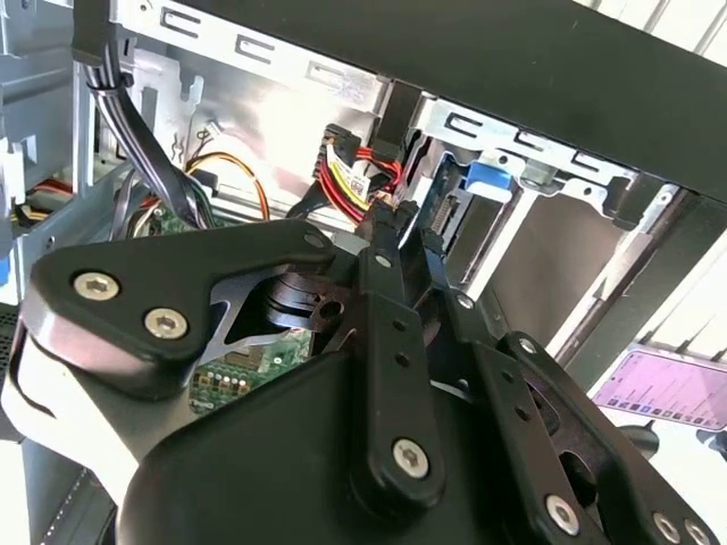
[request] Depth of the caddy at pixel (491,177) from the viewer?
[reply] 165 millimeters
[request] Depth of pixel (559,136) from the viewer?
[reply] 144 millimeters
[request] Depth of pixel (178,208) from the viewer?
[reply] 232 millimeters
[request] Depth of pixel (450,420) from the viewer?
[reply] 85 millimeters
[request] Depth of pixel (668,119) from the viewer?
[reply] 141 millimeters
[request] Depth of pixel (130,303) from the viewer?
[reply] 72 millimeters
